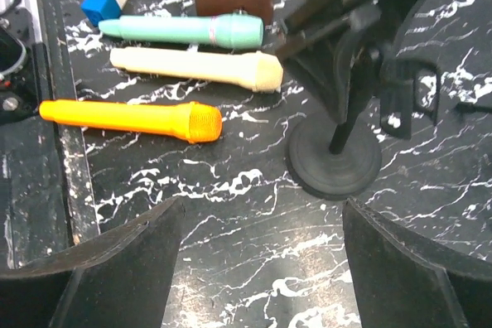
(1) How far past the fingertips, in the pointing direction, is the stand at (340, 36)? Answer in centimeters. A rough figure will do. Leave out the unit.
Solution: 13
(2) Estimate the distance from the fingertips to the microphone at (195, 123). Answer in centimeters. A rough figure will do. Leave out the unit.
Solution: 25
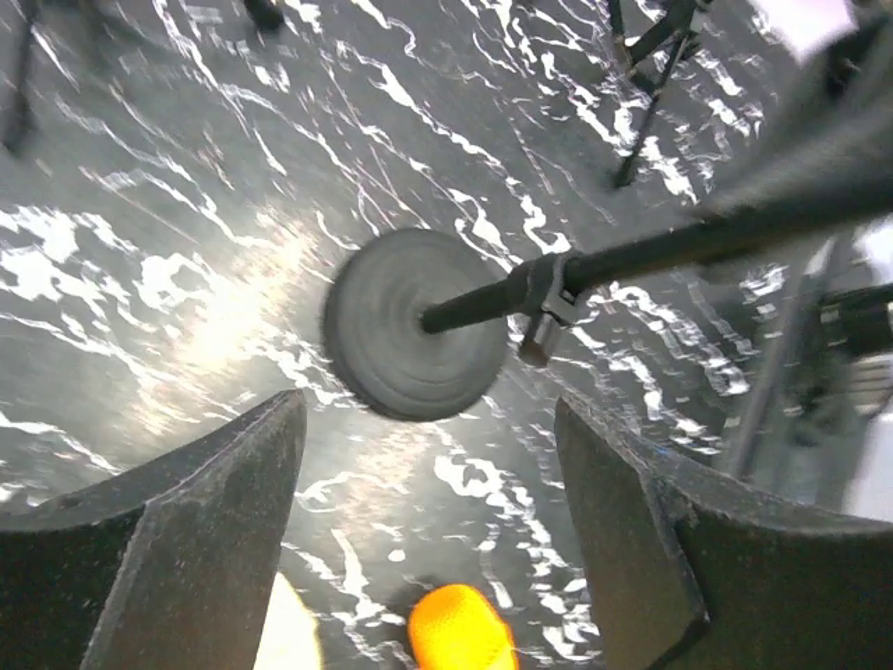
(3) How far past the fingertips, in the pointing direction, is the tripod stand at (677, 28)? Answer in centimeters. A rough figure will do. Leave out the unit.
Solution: 35
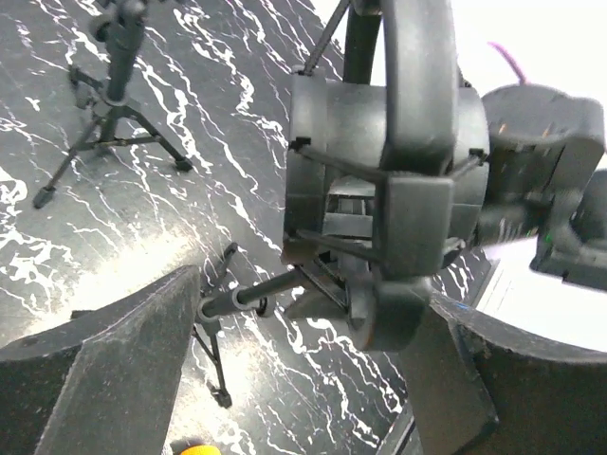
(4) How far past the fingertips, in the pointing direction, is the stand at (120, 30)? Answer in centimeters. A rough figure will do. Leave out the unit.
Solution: 19
